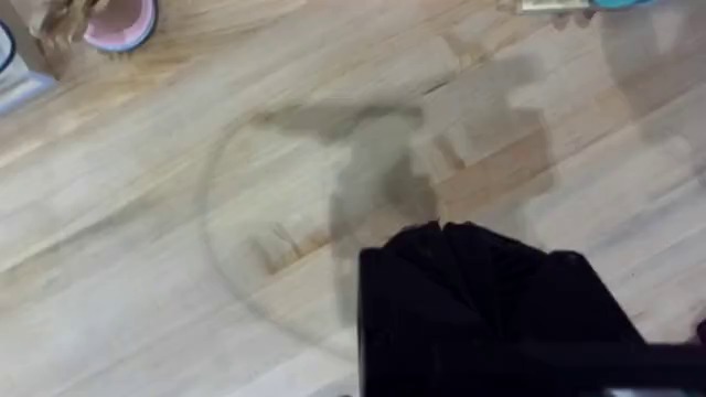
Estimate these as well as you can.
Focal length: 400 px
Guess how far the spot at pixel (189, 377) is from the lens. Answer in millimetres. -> That's 430 mm.
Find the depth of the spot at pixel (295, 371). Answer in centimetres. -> Looks like 43.6 cm.
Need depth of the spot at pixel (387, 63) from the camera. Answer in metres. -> 0.417 m or so.
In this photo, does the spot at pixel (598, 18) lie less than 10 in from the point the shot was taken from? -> no
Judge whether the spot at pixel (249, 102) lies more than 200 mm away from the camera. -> yes
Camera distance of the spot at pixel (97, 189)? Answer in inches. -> The depth is 16.2 in.
